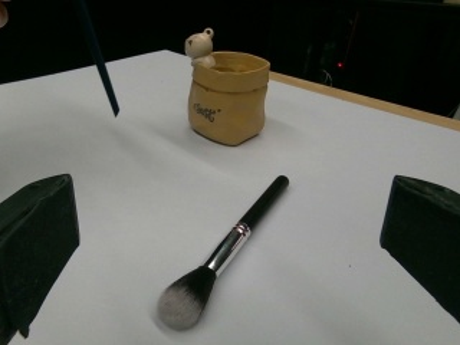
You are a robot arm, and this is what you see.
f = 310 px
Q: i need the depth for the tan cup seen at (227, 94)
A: Around 29.5 centimetres.
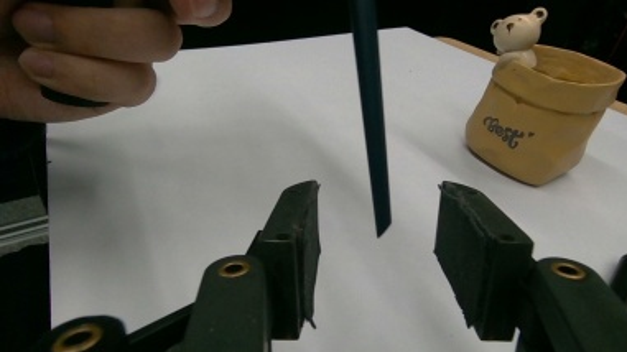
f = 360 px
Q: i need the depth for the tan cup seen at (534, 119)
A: Around 23.2 centimetres.
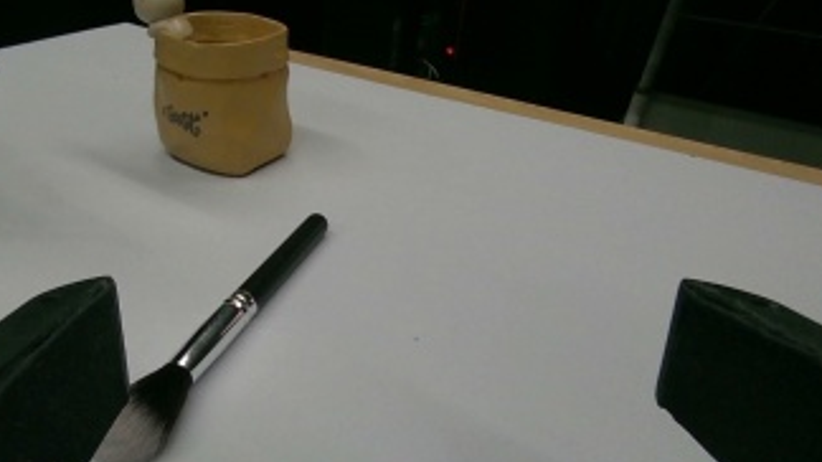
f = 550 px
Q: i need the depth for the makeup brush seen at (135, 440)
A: Around 16.4 centimetres.
